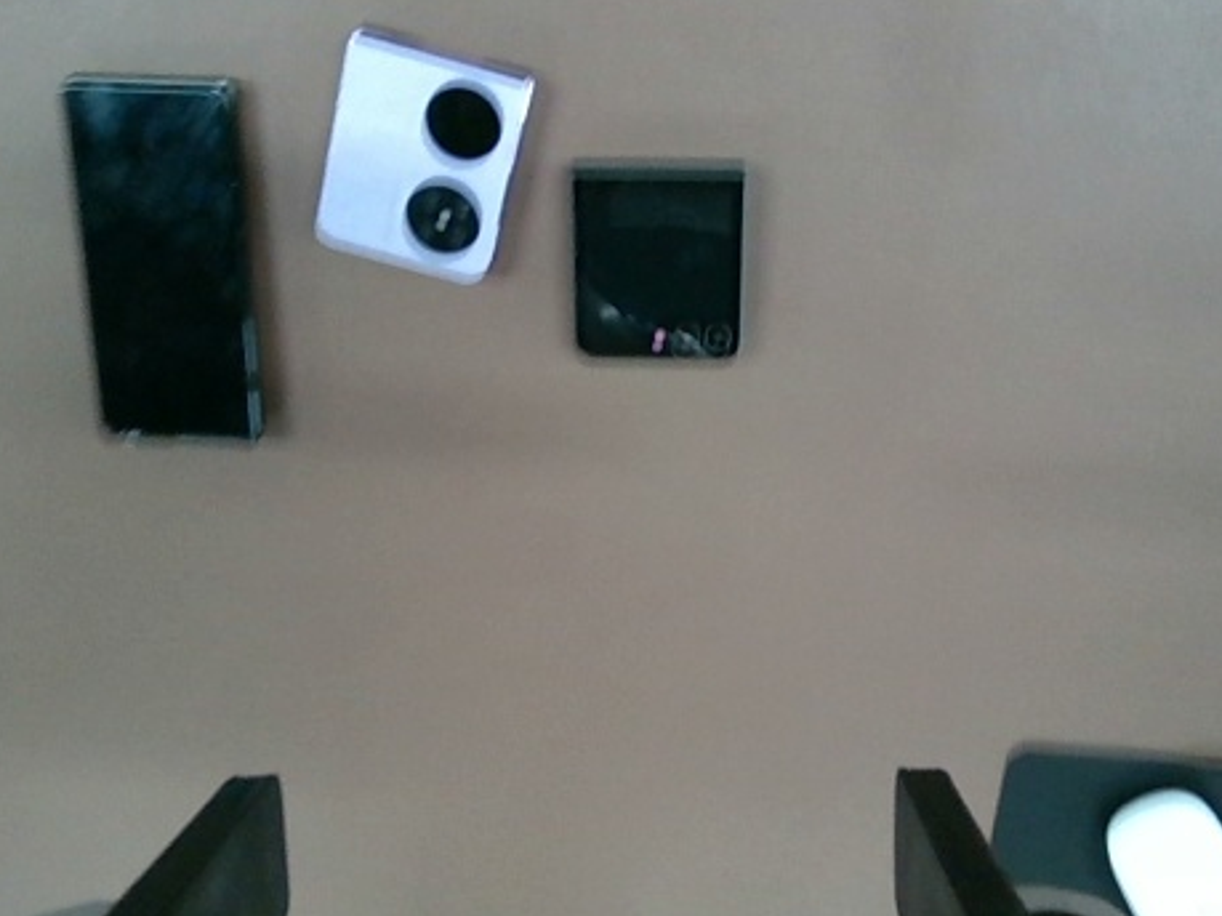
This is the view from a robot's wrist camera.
> Width of the small black flip phone at <658, 259> greater than 10cm? True or false?
False
> How wide should I open the fingers to get around the long black slab phone at <169, 254>?
7.5cm
> How far is the small black flip phone at <658, 259> from where the picture was taken?
43.7cm
> Can you see whether the long black slab phone at <169, 254> or the white mouse is farther from the camera?
The white mouse
> How long is the long black slab phone at <169, 254> at its longest point?
15.3cm
